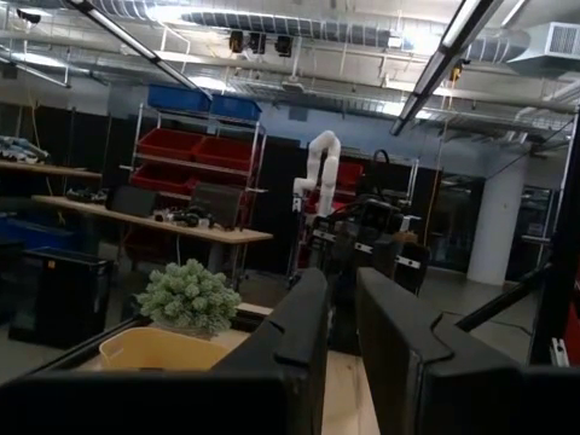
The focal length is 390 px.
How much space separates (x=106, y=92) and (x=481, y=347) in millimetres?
4986

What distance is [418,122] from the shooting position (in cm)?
438.2

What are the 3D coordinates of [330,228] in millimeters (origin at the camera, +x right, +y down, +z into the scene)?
(65, 19, 628)

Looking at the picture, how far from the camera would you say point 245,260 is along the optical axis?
3597 mm

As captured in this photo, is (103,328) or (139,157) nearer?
(103,328)

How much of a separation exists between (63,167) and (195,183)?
3.879 ft

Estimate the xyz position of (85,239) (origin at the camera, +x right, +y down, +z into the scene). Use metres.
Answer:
(-1.643, 0.181, 3.166)

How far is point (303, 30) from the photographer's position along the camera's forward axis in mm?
3591

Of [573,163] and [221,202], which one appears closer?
[573,163]

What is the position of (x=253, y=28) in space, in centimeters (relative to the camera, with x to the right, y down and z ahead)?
(-34.6, -177.6, 369.0)

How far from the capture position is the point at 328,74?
13.098 feet

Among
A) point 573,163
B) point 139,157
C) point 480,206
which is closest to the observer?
point 573,163

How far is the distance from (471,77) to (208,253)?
2.92 metres

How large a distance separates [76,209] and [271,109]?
2422 millimetres

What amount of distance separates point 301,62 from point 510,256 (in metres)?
3.09

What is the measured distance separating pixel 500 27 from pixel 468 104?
1.29m

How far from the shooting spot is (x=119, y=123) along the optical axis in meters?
3.83

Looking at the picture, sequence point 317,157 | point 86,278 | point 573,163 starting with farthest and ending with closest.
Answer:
point 317,157 → point 86,278 → point 573,163

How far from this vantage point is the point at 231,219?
311.3 cm

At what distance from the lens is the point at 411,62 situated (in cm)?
384.2

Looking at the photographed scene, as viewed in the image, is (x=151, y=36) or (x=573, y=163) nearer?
(x=573, y=163)

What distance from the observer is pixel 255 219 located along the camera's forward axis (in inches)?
140.33

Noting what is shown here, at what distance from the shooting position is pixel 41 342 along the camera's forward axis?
2.29 metres
